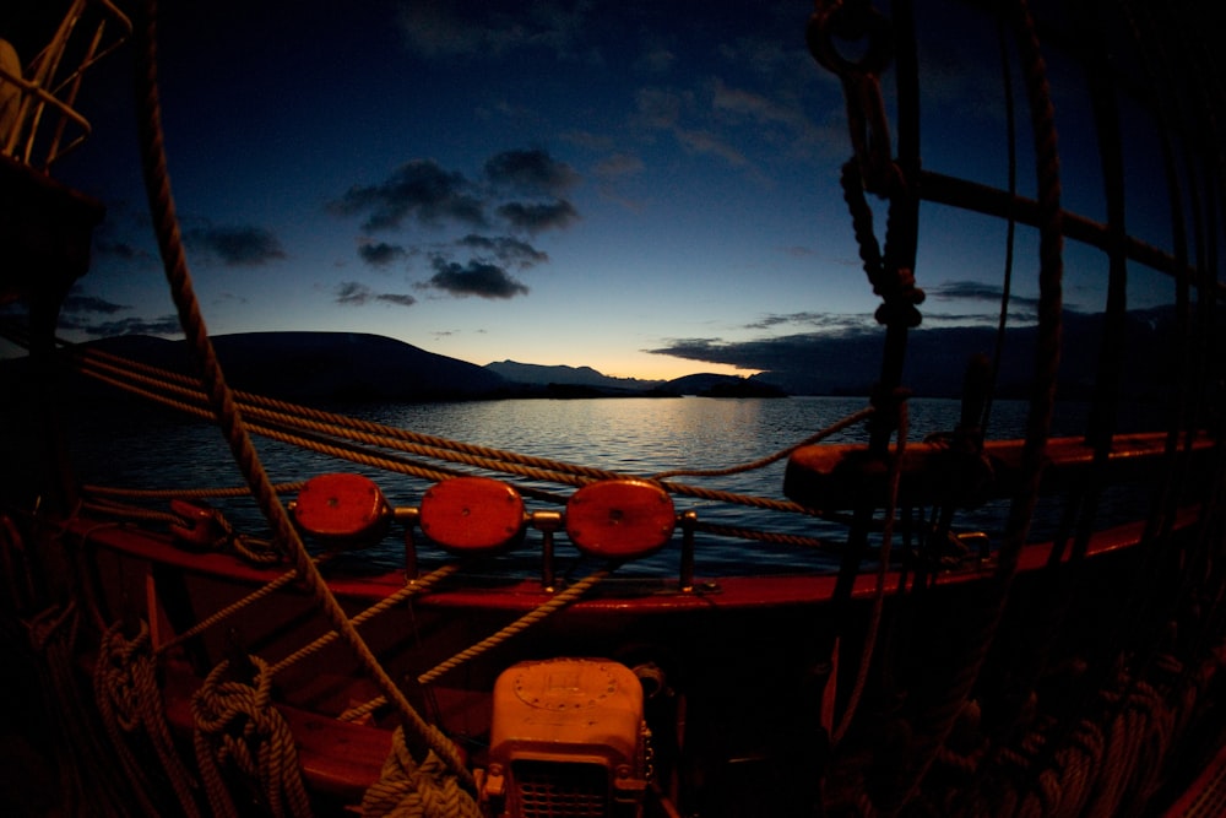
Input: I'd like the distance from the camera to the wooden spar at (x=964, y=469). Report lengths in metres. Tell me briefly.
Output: The distance between the lens and the wooden spar at (x=964, y=469) is 1.71 m.
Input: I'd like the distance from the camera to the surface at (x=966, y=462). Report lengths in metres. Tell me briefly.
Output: The distance between the lens and the surface at (x=966, y=462) is 1.70 m.
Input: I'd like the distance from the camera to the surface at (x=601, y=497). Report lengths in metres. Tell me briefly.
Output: The distance between the lens and the surface at (x=601, y=497) is 2.33 m.
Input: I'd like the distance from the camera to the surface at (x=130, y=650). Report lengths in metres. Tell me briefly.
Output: The distance between the lens and the surface at (x=130, y=650) is 2.52 m.
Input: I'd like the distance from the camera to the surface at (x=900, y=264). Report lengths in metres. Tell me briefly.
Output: The distance between the lens and the surface at (x=900, y=264) is 1.73 m.
